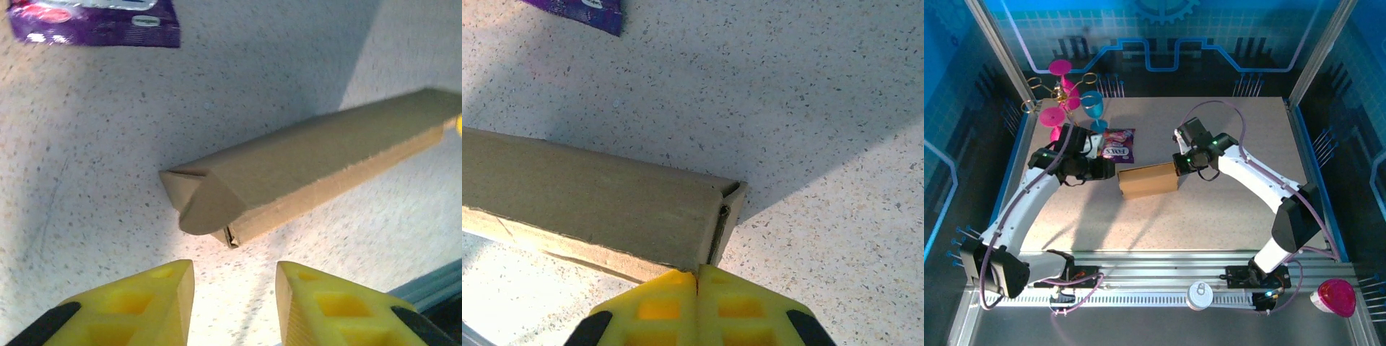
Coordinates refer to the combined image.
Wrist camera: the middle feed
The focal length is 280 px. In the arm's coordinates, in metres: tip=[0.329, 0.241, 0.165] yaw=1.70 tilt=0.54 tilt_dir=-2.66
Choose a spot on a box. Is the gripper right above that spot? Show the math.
Box: pixel (592, 202)
Where the gripper would land: (734, 223)
Gap right in the picture ≈ -0.042 m
Gap up in the picture ≈ 0.026 m
Picture right, in the arm's axes = (cos(yaw), sin(yaw)) = (cos(1.70), sin(1.70)) = (-0.129, 0.992)
Picture up, in the arm's axes = (-sin(yaw), cos(yaw)) = (-0.992, -0.129)
Move = gap right · picture right + gap up · picture up = -0.042 · (-0.129, 0.992) + 0.026 · (-0.992, -0.129) = (-0.020, -0.045) m
Target = tip + move = (0.329, 0.241) + (-0.020, -0.045) = (0.309, 0.196) m
Distance to move = √((-0.020)² + (-0.045)²) = 0.049 m
Lined up (within 0.02 m)? 0.049 ≥ 0.02, so no
